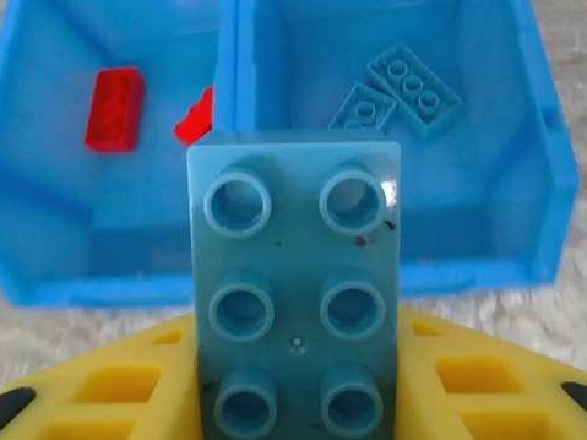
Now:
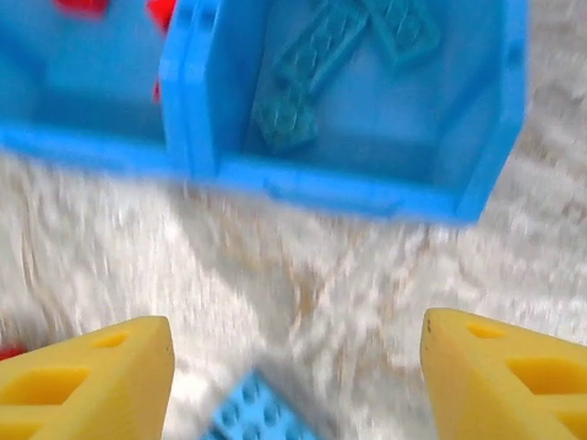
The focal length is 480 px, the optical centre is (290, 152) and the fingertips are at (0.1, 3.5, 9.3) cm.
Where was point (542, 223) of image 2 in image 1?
out of view
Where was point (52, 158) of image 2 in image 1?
[118, 305]
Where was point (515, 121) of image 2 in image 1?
[571, 184]
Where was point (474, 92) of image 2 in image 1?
[516, 153]
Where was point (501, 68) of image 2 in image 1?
[541, 132]
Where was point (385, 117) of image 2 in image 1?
[429, 188]
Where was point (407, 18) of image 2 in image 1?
[424, 88]
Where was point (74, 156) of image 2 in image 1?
[138, 297]
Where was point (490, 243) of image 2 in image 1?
[567, 294]
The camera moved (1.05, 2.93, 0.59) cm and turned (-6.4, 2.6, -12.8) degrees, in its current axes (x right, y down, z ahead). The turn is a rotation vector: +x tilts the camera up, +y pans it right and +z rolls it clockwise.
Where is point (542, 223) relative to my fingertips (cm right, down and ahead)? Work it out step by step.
In image 1: out of view, so can't triangulate
Depth by eye ≈ 29.9 cm
Right of the camera = (x - centre x) × depth / focal length = (542 - 290) × 29.9 / 480 = 15.7 cm
Down from the camera = (y - centre y) × depth / focal length = (223 - 152) × 29.9 / 480 = 4.4 cm
From the fingertips = (right, down, depth) - fingertips = (15.7, 4.4, 29.9) - (0.1, 3.5, 9.3) = (15.6, 0.9, 20.6) cm
Between the fingers? no
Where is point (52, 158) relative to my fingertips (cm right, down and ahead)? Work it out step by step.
In image 1: (118, 305)
Lens distortion: small
Without the rotation = (118, 305) rotated by (6.4, -2.6, 12.8) degrees = (74, 207)
Shift in y = 207 - 158 = 49 px
Pixels from centre = 207 - 152 = 55 px
Depth = (focal length × move down - pixels from centre × move ahead) / shift = (480 × 2.93 - 55 × 0.59) / 49 = (1406.4 - 32.45) / 49 = 1373.95 / 49 = 28.0 cm
Right of the camera = (x - centre x) × depth / focal length = (52 - 290) × 28.0 / 480 = -13.9 cm
Down from the camera = (y - centre y) × depth / focal length = (158 - 152) × 28.0 / 480 = 0.3 cm
From the fingertips = (right, down, depth) - fingertips = (-13.9, 0.3, 28.0) - (0.1, 3.5, 9.3) = (-14.0, -3.2, 18.7) cm
Between the fingers? no
